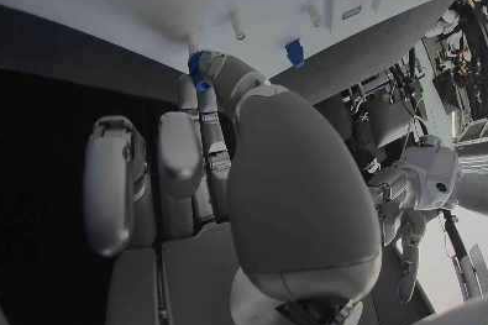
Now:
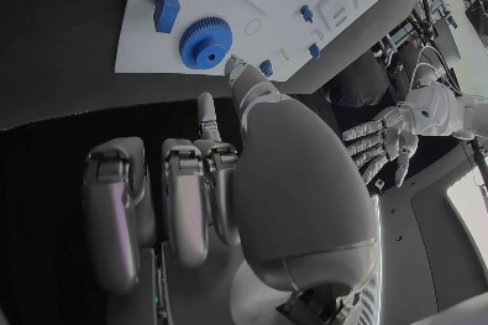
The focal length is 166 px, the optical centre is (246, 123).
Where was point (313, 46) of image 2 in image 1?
[294, 44]
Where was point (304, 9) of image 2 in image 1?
out of view
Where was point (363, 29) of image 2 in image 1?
[358, 55]
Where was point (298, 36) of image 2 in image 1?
out of view
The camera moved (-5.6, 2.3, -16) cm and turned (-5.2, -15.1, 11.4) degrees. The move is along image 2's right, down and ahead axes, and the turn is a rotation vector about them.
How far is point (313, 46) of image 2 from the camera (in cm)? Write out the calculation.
Same point in image 1: (294, 44)
Lens distortion: too large to triangulate
Estimated depth: about 30.9 cm
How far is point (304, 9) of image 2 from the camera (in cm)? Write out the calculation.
Same point in image 1: out of view, so can't triangulate
Estimated depth: about 19.4 cm
